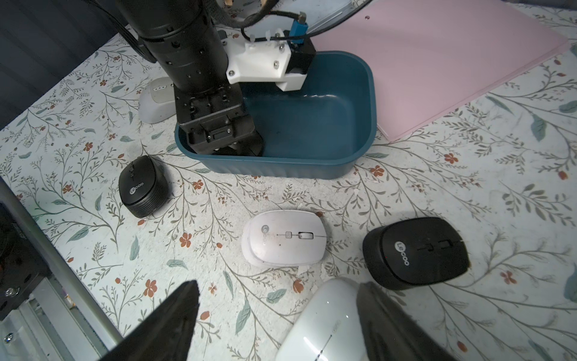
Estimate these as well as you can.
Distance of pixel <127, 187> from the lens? About 28.0 cm from the camera.
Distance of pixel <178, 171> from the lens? About 31.5 cm from the camera.
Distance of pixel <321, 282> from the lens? About 22.4 cm from the camera.
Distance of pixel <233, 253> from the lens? About 25.1 cm from the camera.
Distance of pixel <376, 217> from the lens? About 24.1 cm from the camera.
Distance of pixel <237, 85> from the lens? About 20.6 cm from the camera.
